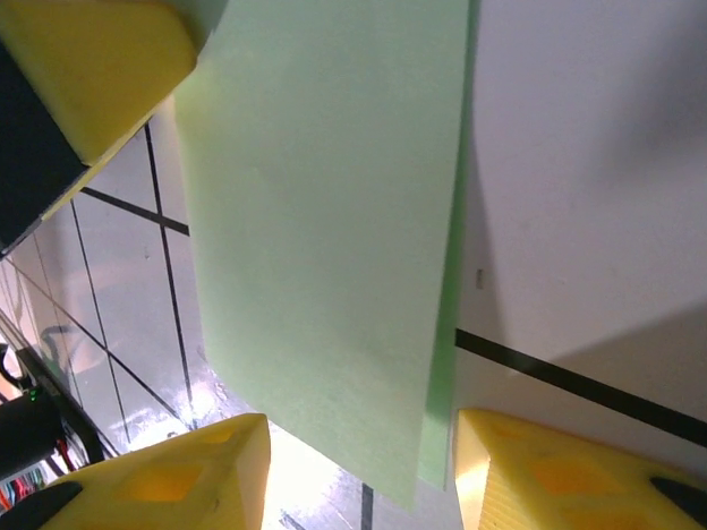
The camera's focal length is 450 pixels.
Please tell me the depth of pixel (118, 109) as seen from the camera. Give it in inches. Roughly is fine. 4 in
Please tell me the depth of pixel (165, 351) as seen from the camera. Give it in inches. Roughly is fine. 8 in
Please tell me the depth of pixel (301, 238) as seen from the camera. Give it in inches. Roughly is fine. 4 in
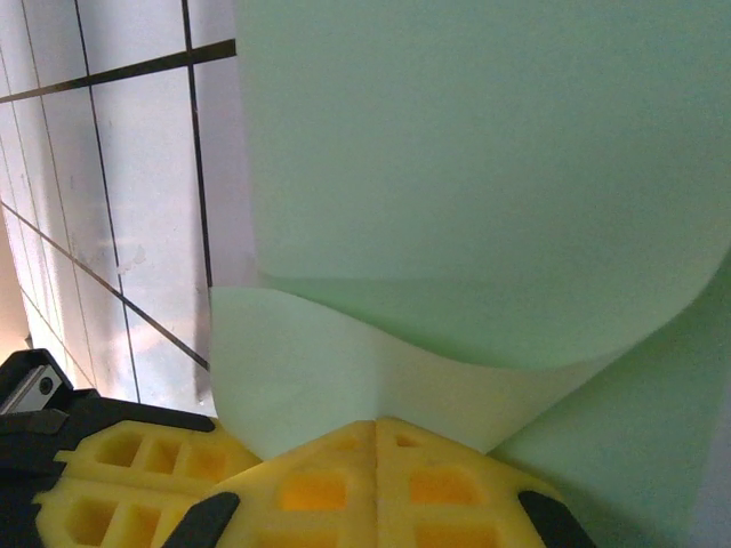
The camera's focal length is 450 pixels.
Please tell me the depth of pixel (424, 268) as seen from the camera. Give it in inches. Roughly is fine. 3 in
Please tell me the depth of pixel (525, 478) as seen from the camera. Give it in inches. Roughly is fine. 3 in
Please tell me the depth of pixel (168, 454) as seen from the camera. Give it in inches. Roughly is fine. 5 in
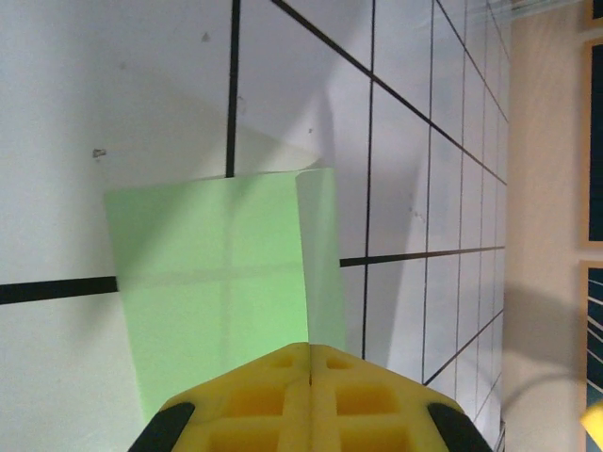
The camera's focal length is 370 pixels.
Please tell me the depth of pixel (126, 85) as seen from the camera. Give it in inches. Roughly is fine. 4 in
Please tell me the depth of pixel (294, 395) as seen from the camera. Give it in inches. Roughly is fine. 3 in
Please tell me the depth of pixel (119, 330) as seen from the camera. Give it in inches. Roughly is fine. 4 in
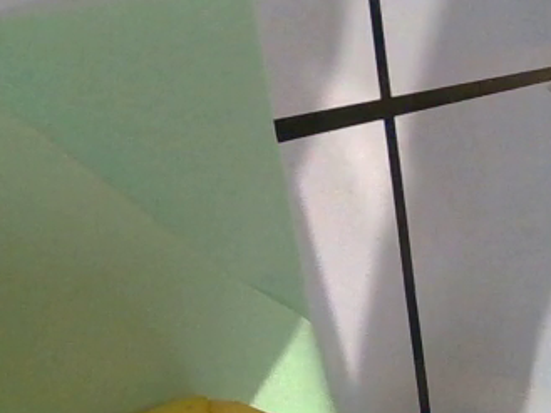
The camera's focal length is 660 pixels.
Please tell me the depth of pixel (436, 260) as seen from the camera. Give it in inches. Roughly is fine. 6 in
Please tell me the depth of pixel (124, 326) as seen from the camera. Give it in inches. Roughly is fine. 3 in
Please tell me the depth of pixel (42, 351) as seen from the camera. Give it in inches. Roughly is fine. 3 in
